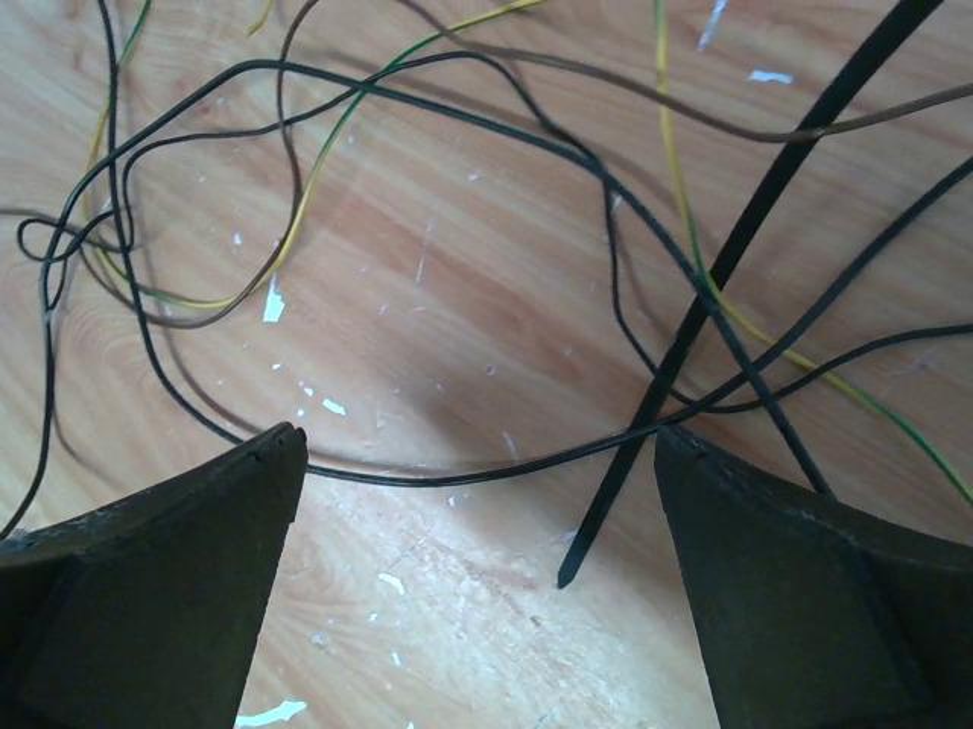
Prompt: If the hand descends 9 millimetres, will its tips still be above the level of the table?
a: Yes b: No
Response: a: Yes

